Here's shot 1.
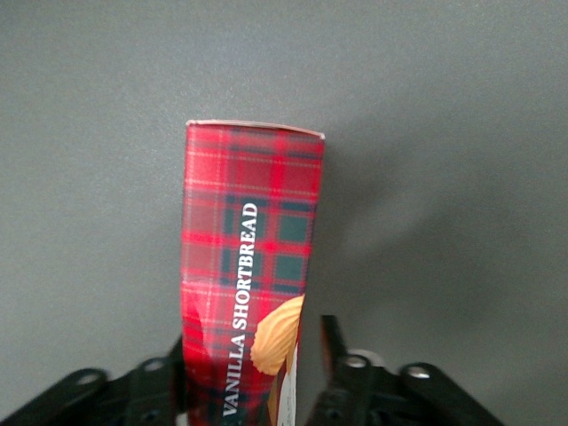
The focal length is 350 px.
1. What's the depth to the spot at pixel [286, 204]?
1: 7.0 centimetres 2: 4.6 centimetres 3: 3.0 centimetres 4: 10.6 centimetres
4
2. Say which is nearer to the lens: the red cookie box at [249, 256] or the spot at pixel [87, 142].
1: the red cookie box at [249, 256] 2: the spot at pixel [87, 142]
1
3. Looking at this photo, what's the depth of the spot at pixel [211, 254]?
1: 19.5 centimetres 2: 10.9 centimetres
2
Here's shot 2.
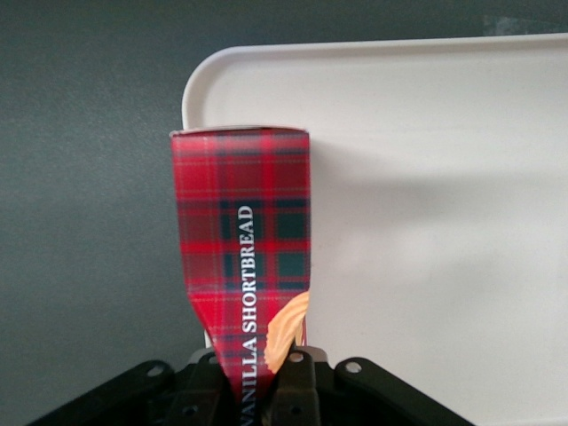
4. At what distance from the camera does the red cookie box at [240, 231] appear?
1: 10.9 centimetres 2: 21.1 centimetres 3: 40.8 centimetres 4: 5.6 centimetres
1
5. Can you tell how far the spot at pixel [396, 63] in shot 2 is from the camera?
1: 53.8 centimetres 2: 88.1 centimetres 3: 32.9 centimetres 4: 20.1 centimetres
4
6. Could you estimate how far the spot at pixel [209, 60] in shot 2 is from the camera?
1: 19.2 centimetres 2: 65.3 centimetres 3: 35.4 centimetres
1
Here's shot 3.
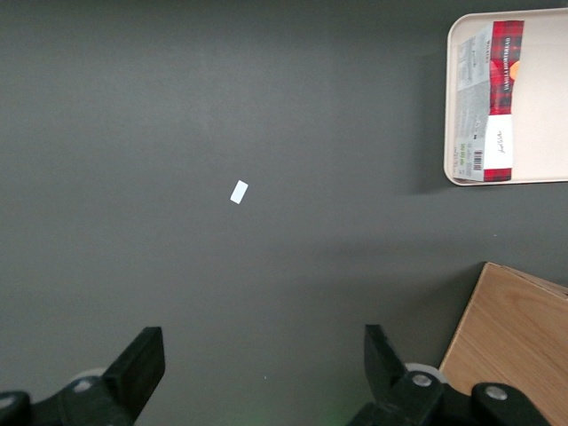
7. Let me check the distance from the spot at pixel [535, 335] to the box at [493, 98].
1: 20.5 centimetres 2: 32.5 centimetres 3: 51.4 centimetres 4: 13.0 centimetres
2
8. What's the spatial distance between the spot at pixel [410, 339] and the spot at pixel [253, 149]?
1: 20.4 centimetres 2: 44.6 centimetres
2
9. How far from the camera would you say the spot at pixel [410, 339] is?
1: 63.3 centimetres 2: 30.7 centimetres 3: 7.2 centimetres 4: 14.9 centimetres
1
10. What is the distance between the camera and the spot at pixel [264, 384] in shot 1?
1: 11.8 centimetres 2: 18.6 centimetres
1
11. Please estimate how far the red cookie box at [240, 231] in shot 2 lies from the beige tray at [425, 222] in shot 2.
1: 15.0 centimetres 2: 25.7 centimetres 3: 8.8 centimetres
1
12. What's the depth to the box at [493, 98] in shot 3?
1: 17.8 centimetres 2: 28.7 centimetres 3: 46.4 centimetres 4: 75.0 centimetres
3
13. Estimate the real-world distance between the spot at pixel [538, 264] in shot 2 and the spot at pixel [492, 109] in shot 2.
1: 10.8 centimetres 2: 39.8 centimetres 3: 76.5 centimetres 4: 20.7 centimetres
1
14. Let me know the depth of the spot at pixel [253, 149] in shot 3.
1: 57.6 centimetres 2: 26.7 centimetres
1
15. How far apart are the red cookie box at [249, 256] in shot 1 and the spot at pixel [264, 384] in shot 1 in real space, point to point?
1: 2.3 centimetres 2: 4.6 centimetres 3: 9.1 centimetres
2
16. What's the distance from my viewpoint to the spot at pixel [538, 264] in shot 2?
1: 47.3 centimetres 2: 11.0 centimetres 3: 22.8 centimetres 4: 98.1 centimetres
3
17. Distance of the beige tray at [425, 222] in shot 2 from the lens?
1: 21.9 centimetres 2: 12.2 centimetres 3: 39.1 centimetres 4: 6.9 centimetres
1
